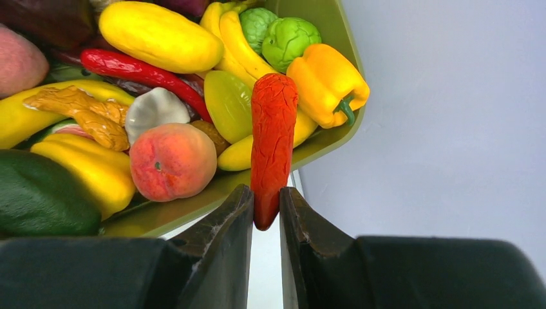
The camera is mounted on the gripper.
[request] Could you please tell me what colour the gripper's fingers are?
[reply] The gripper's fingers are black.
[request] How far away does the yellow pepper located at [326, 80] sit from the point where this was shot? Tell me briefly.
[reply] The camera is 272 mm from the yellow pepper located at [326, 80].
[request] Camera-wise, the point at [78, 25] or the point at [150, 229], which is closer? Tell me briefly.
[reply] The point at [150, 229].
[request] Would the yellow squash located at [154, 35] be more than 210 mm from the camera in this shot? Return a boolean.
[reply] True
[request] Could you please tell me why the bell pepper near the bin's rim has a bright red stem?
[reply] Actually, the stem of that bell pepper is dark green rather than bright red.
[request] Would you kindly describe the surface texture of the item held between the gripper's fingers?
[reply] Its surface looks wrinkled, with fine lines and creases.
